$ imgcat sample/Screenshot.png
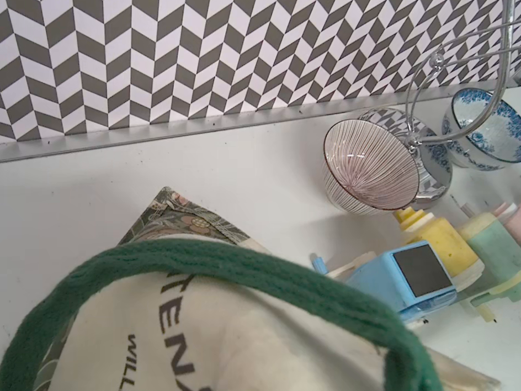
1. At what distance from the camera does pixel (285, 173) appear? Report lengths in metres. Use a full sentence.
The depth at pixel (285, 173) is 0.507 metres.
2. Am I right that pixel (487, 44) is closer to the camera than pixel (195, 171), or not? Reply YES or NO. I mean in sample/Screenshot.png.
NO
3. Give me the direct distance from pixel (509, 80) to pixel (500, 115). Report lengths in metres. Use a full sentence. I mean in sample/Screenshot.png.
The estimated distance from pixel (500, 115) to pixel (509, 80) is 0.296 metres.
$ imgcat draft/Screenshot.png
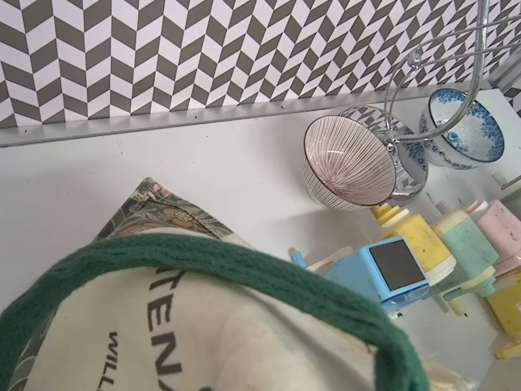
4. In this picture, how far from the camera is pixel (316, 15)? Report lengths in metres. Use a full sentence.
The camera sees pixel (316, 15) at a depth of 0.485 metres.
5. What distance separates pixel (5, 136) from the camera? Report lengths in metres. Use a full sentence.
The z-distance from the camera to pixel (5, 136) is 0.369 metres.
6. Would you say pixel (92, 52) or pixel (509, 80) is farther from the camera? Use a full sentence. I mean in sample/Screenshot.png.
Of the two, pixel (92, 52) and pixel (509, 80), the farther is pixel (509, 80).
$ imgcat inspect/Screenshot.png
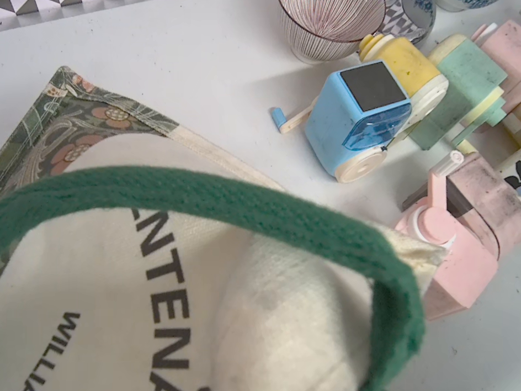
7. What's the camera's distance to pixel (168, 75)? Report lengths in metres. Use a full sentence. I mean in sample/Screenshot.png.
Relative to the camera, pixel (168, 75) sits at a depth of 0.420 metres.
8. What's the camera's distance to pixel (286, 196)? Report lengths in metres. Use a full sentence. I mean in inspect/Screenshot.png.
Pixel (286, 196) has a depth from the camera of 0.088 metres.
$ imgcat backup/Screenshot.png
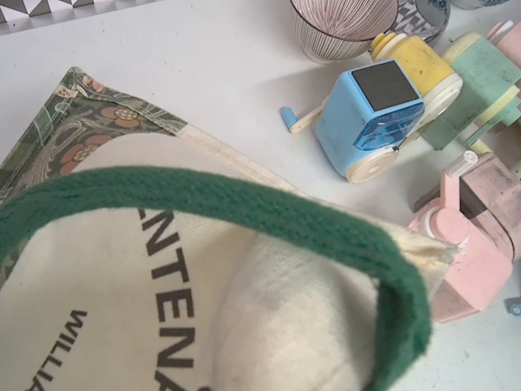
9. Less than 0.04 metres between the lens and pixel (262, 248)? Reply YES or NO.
NO
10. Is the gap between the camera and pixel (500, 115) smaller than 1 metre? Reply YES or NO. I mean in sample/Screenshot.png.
YES
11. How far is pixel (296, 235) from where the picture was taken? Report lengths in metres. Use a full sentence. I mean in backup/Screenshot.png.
Measured from the camera, pixel (296, 235) is 0.080 metres away.
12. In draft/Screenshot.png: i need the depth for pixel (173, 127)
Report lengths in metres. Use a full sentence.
Looking through the camera, pixel (173, 127) is about 0.476 metres away.
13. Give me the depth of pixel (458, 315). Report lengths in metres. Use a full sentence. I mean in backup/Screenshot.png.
The distance between the lens and pixel (458, 315) is 0.328 metres.
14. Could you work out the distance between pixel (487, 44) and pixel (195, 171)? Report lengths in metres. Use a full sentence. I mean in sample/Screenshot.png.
As the crow flies, pixel (487, 44) to pixel (195, 171) is 0.516 metres.
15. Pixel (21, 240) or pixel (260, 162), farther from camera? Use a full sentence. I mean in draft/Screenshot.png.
Of pixel (21, 240) and pixel (260, 162), the one with the larger depth is pixel (260, 162).
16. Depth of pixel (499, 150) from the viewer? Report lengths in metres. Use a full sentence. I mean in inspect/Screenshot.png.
Pixel (499, 150) appears at a camera distance of 0.492 metres.
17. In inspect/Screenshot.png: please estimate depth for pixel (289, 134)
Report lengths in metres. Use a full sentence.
In camera coordinates, pixel (289, 134) has a depth of 0.433 metres.
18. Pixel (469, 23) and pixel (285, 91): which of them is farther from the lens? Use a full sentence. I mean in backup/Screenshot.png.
Given pixel (469, 23) and pixel (285, 91), the farther one from the lens is pixel (469, 23).
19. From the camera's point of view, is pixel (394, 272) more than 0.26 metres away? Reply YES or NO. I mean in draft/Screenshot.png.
YES
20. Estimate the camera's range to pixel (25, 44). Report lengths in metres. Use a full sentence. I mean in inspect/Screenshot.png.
Looking through the camera, pixel (25, 44) is about 0.398 metres away.
